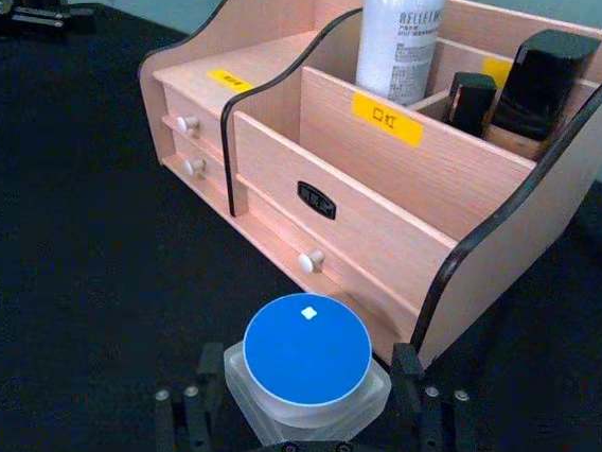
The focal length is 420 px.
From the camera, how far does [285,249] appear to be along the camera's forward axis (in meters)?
0.29

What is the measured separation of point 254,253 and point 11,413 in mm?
163

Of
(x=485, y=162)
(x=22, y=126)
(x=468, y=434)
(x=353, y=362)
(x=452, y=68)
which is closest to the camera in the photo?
(x=468, y=434)

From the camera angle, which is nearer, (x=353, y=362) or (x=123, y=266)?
(x=353, y=362)

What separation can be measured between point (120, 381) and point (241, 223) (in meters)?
0.13

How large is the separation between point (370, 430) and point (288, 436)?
0.187 ft

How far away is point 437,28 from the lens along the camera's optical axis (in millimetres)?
236

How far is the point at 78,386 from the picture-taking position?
216 mm

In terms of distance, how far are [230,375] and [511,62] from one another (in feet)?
0.73

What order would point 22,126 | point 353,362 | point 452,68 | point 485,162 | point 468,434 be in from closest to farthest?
1. point 468,434
2. point 353,362
3. point 485,162
4. point 452,68
5. point 22,126

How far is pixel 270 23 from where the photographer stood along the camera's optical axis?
0.37 meters

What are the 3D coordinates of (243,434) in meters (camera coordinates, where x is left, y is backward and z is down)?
(0.028, -0.202, 0.101)

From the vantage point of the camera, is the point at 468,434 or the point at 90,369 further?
the point at 90,369

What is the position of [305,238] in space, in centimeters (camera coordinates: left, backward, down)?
(-0.3, -26.3, 0.8)

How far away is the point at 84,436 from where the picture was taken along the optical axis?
7.79 inches

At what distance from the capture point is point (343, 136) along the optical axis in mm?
274

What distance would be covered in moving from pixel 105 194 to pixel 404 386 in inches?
11.40

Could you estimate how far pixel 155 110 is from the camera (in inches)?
13.33

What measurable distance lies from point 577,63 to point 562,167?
0.04 meters

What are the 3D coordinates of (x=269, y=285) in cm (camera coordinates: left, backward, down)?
(2.0, -27.1, 3.9)

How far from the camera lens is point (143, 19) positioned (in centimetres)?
71.0

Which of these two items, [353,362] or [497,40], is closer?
[353,362]

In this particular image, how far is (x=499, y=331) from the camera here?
0.25 m
